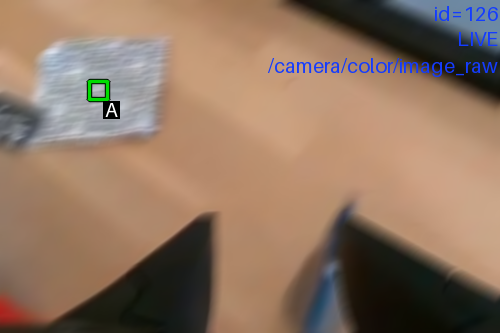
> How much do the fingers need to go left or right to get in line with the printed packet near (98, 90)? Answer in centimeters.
left by 10.5
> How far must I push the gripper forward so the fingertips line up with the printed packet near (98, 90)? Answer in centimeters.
19.5
